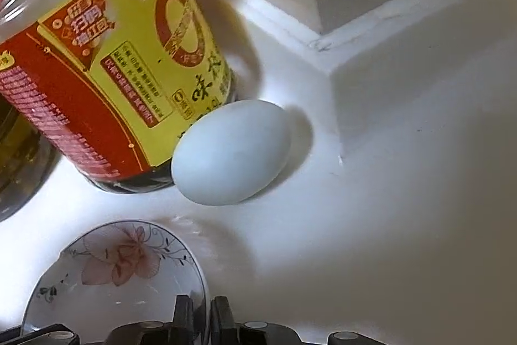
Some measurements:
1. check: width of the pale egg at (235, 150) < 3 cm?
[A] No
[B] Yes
A
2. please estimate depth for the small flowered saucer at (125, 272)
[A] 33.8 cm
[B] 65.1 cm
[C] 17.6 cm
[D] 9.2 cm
C
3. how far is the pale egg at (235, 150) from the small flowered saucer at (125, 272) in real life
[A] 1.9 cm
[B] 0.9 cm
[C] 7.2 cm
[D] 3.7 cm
C
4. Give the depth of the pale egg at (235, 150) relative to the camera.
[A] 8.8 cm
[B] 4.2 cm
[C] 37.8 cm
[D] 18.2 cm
D
